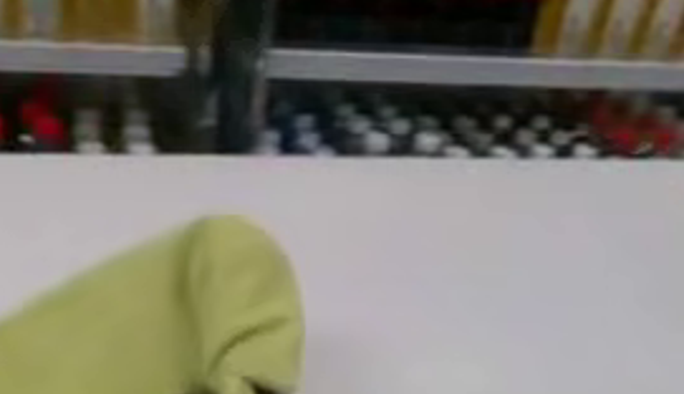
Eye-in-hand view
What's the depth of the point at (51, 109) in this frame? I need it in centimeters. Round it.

It's 112cm away.

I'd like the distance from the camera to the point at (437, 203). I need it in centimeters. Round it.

It's 60cm away.

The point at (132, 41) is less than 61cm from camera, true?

Nope.

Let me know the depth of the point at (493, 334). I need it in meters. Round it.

Roughly 0.46m from the viewpoint.

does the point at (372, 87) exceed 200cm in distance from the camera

Nope.

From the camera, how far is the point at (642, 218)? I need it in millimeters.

Close to 644mm.

